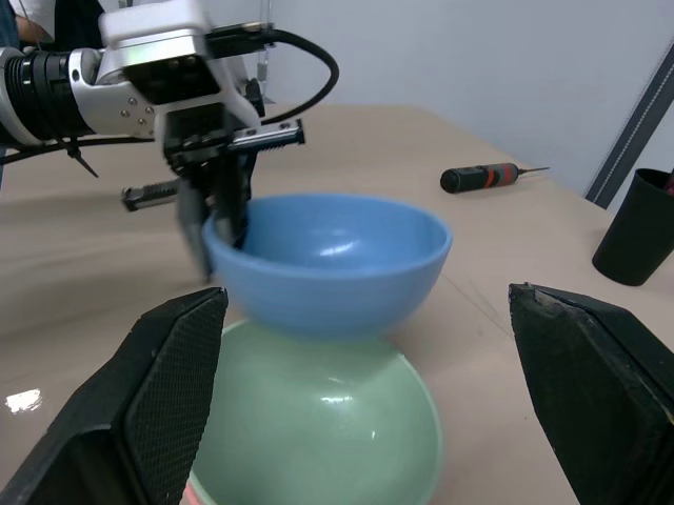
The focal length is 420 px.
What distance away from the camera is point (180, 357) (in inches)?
2.86

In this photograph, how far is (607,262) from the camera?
47.2 cm

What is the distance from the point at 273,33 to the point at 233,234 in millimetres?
112

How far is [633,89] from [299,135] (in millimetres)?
807

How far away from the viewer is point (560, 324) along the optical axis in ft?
0.254

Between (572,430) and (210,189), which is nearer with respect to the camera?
(572,430)

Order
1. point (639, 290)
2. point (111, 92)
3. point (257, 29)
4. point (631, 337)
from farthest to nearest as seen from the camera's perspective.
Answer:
point (639, 290) → point (111, 92) → point (257, 29) → point (631, 337)

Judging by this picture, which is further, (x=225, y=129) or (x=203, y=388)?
(x=225, y=129)

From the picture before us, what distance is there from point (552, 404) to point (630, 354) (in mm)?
21

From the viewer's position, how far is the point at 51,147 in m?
0.302

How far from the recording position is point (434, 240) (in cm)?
27.5

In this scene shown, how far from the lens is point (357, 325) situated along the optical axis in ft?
0.738

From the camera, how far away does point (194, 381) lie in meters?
0.079

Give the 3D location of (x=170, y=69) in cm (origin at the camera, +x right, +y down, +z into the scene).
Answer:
(-7.6, -8.6, 19.3)

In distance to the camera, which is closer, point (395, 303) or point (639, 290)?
point (395, 303)

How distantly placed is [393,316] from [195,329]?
0.163 metres

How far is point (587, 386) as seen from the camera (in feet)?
0.227

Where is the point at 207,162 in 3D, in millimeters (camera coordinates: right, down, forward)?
(-70, -51, 233)

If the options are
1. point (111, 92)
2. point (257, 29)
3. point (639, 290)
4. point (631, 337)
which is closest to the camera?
point (631, 337)

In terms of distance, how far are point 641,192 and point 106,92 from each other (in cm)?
50.0

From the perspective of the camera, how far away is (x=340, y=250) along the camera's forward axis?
0.317m

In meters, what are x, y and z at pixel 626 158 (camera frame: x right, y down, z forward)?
(0.552, -0.177, 0.772)
